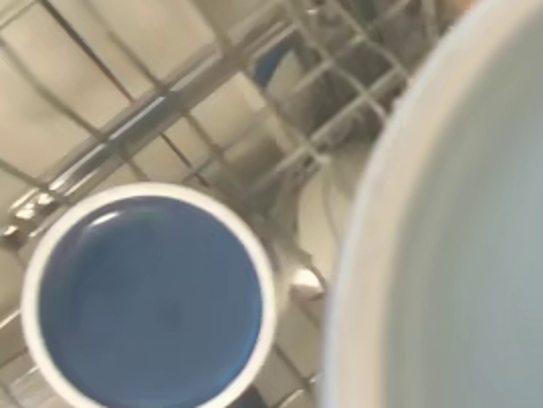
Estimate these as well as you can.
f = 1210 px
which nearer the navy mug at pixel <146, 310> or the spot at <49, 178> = the navy mug at pixel <146, 310>
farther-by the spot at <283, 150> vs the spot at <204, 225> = 10.1 cm
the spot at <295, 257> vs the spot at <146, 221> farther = the spot at <295, 257>
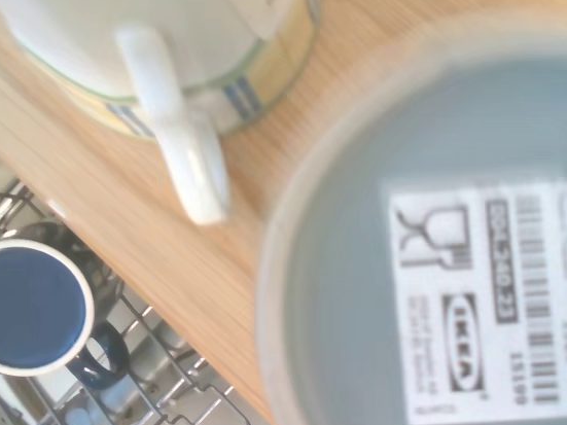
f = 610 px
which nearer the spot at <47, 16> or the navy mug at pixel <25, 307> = the spot at <47, 16>
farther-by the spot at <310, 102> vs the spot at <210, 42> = 3.9 cm
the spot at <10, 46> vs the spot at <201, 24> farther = the spot at <10, 46>
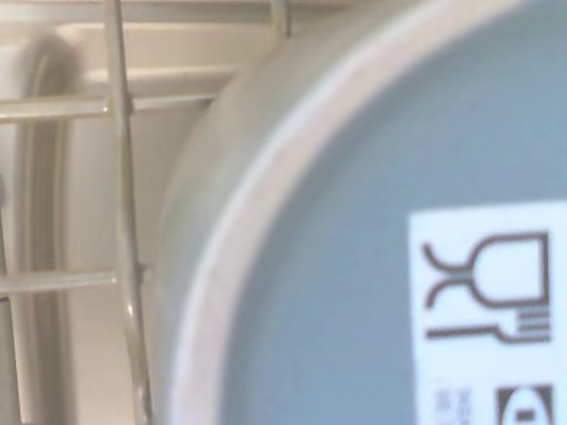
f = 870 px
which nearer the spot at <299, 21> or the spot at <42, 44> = the spot at <42, 44>
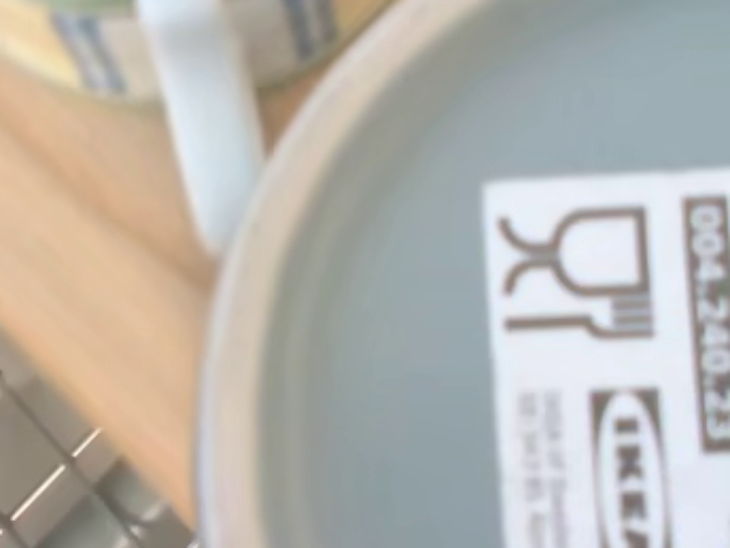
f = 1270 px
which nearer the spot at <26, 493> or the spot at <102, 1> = the spot at <102, 1>
